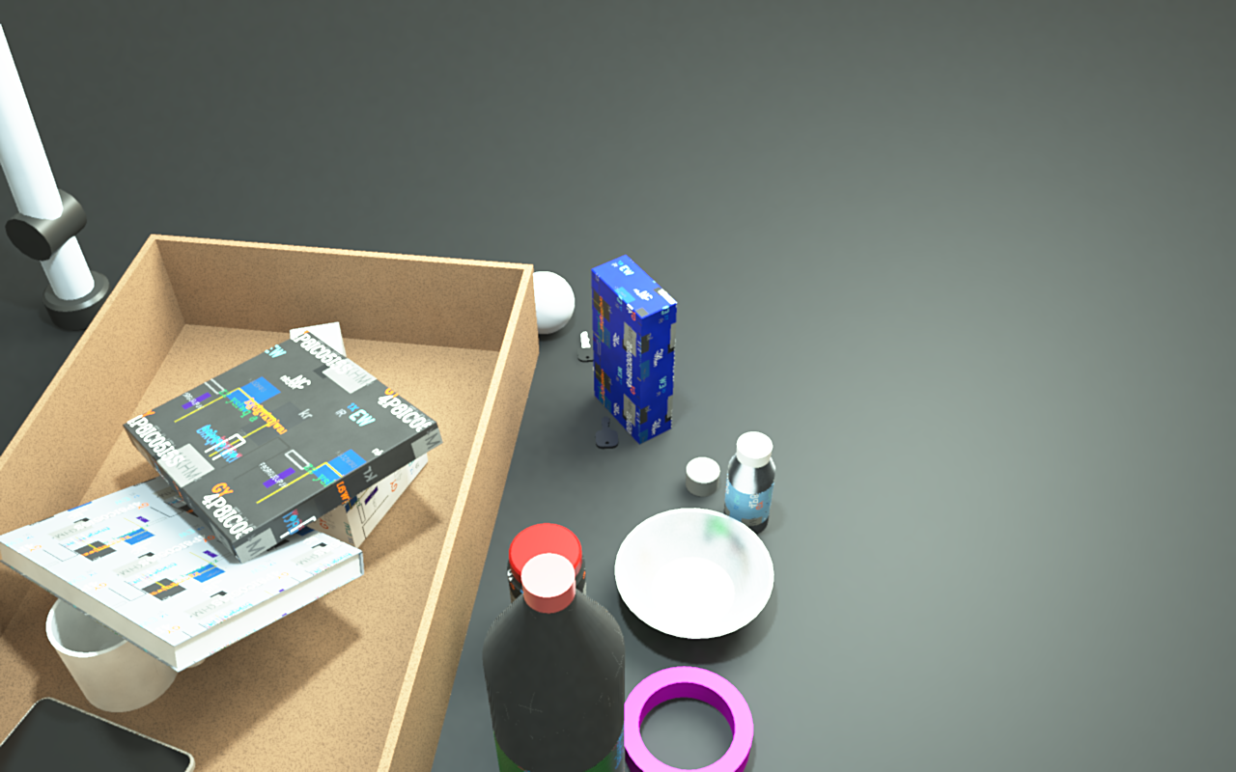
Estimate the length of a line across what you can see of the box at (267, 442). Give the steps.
Physical span ≈ 19.4 cm
Opposite edges: (179, 496), (374, 378)
Apparent span = √((374 − 179)² + (496 − 378)²) = 228 px
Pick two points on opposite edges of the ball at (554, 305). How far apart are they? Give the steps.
Physical span ≈ 6.0 cm
Opposite edges: (552, 273), (556, 330)
Apparent span = √((556 − 552)² + (330 − 273)²) = 57 px
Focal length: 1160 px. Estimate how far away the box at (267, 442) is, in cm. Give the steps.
Distance = focal length × physical span ÷ apparent span = 1160 × 19.4 ÷ 228 = 98.7 cm
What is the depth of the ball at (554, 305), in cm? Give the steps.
Distance = focal length × physical span ÷ apparent span = 1160 × 6.0 ÷ 57 = 122.1 cm
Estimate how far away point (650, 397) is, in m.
1.11
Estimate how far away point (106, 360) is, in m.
1.11
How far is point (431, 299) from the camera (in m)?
1.20
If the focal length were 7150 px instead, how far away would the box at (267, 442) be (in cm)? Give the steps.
Distance = focal length × physical span ÷ apparent span = 7150 × 19.4 ÷ 228 = 608.4 cm
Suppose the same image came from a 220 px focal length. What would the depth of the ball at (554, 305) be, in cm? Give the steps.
Distance = focal length × physical span ÷ apparent span = 220 × 6.0 ÷ 57 = 23.2 cm
